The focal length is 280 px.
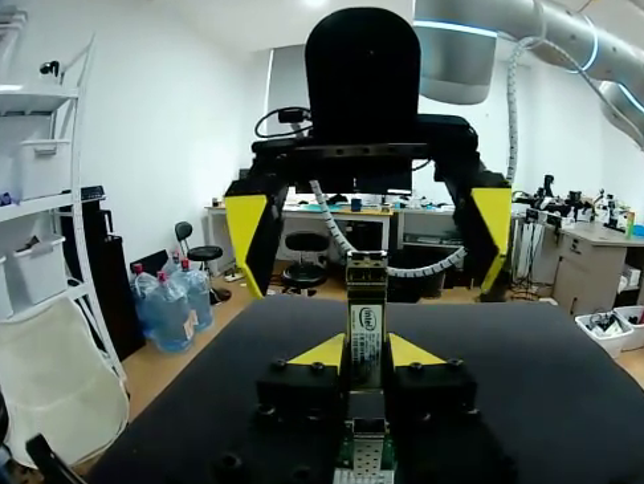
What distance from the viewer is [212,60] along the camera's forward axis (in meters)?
2.258

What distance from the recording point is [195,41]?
6.386 feet

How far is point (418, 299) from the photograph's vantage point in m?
2.208

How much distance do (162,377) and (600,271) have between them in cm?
274.1

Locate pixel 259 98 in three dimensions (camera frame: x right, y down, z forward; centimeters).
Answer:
(-80.3, -167.7, 296.1)

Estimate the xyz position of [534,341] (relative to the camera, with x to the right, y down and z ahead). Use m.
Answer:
(0.358, 0.180, 0.356)

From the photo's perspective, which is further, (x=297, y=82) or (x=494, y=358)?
(x=297, y=82)

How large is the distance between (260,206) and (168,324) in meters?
1.721

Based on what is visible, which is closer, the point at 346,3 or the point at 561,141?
the point at 346,3

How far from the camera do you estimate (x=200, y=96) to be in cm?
226.4

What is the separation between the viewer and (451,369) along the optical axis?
88 millimetres

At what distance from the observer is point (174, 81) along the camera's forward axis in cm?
189.3

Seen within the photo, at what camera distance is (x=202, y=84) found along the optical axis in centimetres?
224.1

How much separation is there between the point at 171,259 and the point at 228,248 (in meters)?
1.107

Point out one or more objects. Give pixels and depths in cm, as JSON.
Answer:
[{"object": "optical module", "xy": [366, 312], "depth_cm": 11.7}]

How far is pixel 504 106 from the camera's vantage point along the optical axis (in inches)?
86.98

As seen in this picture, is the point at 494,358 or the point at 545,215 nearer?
the point at 494,358

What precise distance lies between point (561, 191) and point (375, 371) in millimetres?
3262
